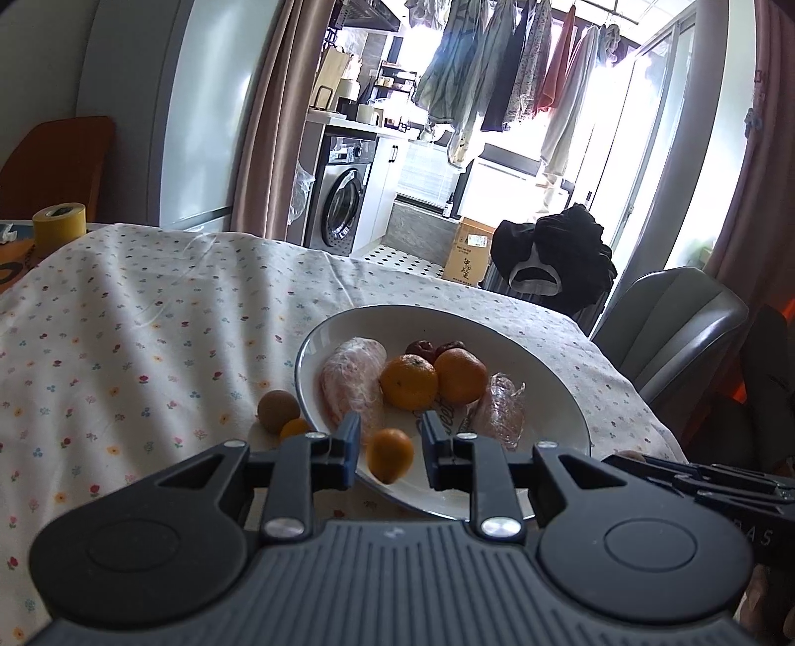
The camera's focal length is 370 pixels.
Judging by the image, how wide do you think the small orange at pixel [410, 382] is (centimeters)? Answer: 3.9 cm.
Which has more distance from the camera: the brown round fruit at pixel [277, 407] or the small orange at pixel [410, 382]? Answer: The small orange.
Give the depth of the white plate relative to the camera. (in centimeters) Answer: 25.9 cm.
